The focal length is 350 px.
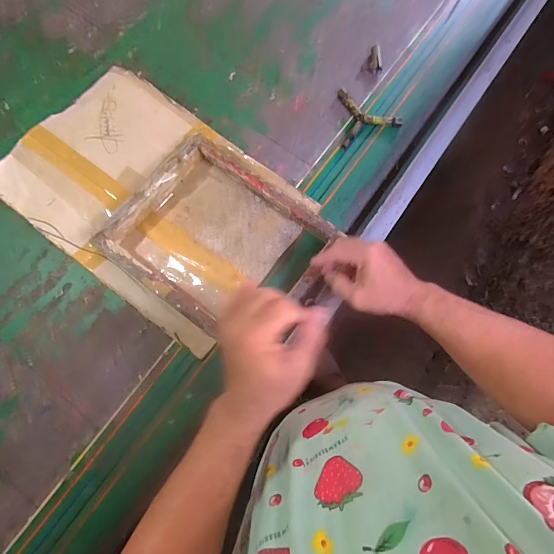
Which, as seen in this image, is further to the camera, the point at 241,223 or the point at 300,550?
the point at 241,223

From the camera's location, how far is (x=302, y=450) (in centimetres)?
35.4

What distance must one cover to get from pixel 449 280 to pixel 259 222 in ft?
4.383

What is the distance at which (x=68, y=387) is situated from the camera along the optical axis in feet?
1.822

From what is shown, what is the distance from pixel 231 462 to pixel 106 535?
12.89 inches

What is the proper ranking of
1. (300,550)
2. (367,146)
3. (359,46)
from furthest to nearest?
(359,46), (367,146), (300,550)

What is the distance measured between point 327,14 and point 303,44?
0.105 metres

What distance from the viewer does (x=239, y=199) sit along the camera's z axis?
2.098 feet

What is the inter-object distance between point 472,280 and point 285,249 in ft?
4.071

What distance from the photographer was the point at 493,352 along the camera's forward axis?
386 millimetres

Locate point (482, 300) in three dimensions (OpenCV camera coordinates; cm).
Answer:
(79.5, 9.1, 136.4)

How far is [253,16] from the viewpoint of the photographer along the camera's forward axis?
79.4 centimetres

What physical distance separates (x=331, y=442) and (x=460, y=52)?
2.806 feet

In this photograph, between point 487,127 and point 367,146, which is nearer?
point 367,146

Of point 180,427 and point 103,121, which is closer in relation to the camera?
point 180,427

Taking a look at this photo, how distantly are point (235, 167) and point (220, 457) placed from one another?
462mm

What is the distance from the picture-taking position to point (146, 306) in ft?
1.918

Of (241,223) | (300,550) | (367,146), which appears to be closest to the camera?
(300,550)

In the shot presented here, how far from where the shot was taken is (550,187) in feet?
4.694

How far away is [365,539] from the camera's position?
0.804 ft

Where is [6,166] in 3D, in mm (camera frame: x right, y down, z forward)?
(-513, -210, 668)

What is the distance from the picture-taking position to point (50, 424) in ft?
1.779

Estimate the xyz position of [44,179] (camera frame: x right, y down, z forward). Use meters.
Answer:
(-0.433, -0.181, 0.656)
